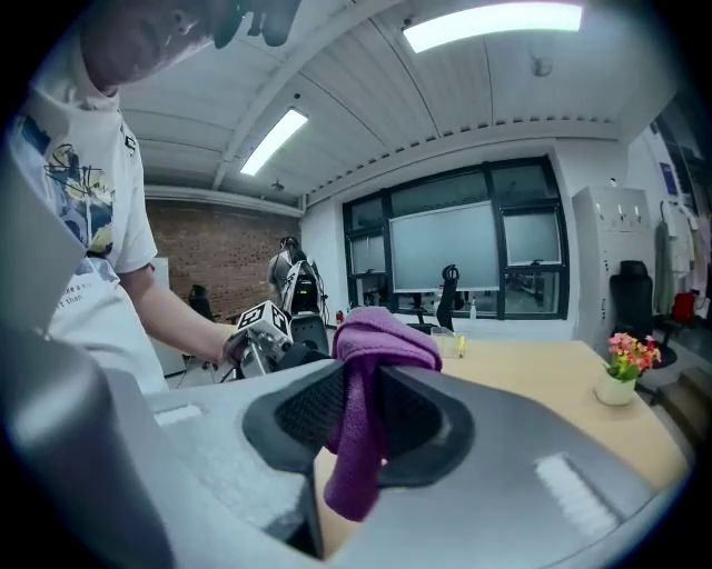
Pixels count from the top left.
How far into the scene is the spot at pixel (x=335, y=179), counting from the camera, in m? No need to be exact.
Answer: 2.68 m
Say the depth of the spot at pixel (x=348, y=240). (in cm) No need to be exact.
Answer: 311 cm
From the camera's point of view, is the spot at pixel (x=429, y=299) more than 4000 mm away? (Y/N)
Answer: N
